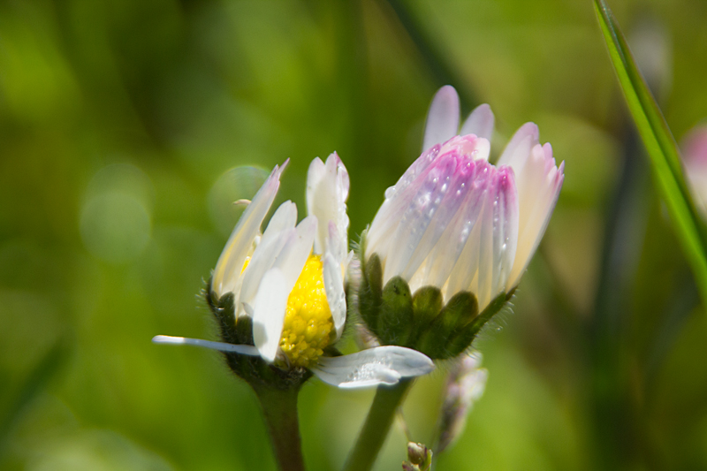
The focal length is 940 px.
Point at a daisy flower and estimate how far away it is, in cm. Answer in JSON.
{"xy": [299, 288], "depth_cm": 5.3}
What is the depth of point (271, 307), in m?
0.05
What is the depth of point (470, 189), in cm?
5.0
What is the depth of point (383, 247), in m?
0.05
